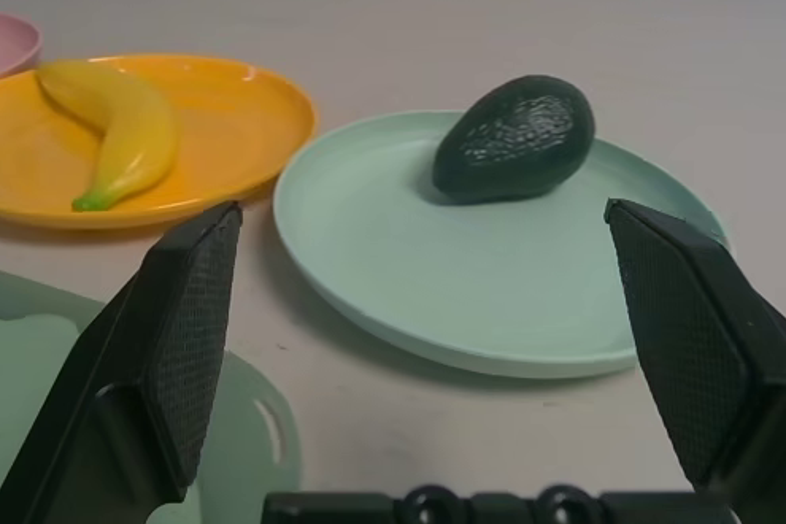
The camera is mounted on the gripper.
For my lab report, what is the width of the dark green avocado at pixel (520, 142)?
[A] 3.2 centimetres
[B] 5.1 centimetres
[B]
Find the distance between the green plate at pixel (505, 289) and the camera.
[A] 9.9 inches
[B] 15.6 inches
[A]
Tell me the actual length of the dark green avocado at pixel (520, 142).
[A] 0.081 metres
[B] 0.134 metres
[A]
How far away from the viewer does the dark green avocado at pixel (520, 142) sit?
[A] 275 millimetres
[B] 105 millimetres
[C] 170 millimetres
[A]
